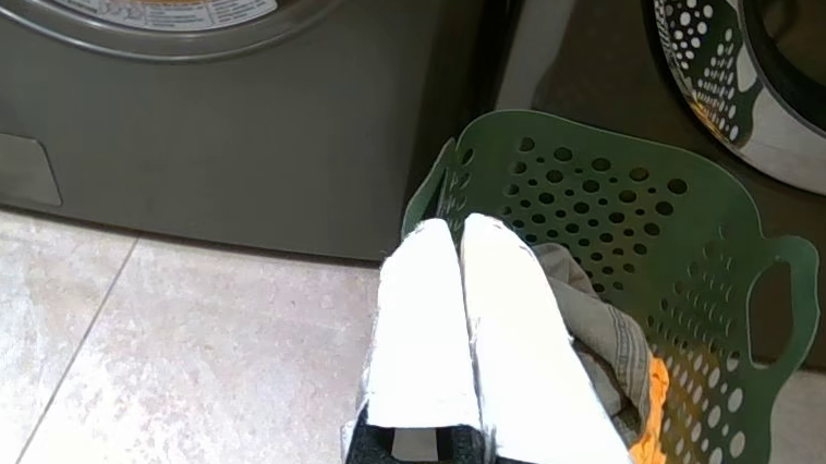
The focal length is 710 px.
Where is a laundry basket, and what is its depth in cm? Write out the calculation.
Pixel: (745, 234)
Edges: (491, 112), (770, 418)
Apparent span = √((770 - 491)² + (418 - 112)²) = 414 px
Physical span ≈ 35.8 cm
Distance = focal length × physical span / apparent span = 710 × 35.8 / 414 = 61.4 cm
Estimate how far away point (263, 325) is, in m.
0.870
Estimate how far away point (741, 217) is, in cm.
66.0
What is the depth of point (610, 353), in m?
0.643
